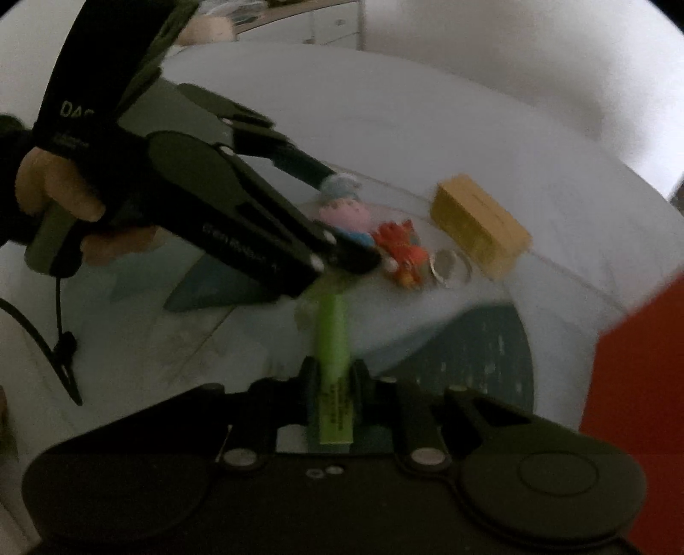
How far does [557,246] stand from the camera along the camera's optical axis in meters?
0.226

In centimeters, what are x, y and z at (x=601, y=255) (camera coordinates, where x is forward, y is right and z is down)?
(22.4, 24.5, -3.7)

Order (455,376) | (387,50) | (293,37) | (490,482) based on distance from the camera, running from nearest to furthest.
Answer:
(490,482)
(455,376)
(293,37)
(387,50)

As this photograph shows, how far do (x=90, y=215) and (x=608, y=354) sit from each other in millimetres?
309

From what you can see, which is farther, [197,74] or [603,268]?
[197,74]

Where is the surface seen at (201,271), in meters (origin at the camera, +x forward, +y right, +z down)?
(0.213, -0.098, -0.016)

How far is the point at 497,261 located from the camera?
195mm

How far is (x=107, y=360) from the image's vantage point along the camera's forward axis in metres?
0.178

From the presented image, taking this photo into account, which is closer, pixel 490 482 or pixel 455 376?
pixel 490 482

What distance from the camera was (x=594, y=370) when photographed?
6.73 inches

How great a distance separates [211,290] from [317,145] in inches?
6.85

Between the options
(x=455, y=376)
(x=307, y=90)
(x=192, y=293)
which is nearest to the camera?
(x=455, y=376)

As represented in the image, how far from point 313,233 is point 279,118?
25.1 cm

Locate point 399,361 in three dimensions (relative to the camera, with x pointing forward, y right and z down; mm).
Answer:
(179, 34, 39)

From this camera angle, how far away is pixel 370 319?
0.192 metres

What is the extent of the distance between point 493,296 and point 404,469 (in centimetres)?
17.7

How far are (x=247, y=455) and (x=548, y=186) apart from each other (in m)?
0.343

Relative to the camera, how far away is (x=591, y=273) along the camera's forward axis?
21.4 cm

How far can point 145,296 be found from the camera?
204 mm

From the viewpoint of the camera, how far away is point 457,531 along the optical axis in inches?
1.46

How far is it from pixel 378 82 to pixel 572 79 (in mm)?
868

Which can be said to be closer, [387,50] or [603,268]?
[603,268]

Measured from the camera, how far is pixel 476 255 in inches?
8.16
